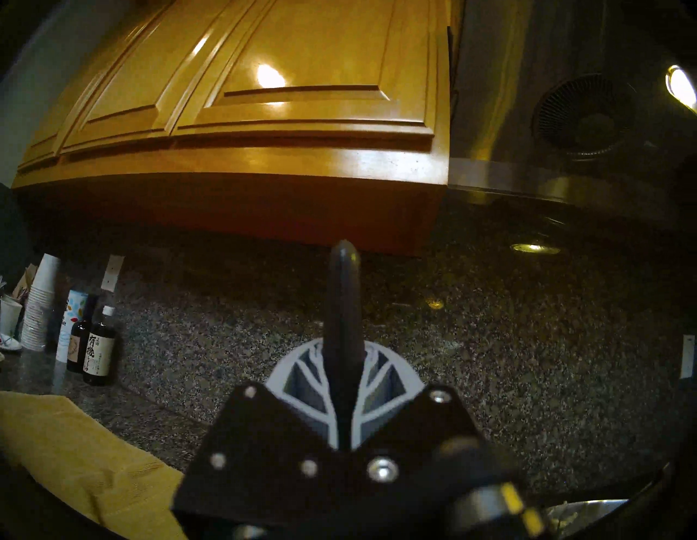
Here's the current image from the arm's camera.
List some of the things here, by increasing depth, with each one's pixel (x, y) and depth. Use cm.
1. wooden cabinet: [318, 121], 34.6 cm
2. dark soy sauce bottle: [101, 340], 56.3 cm
3. white wall outlet: [110, 278], 70.4 cm

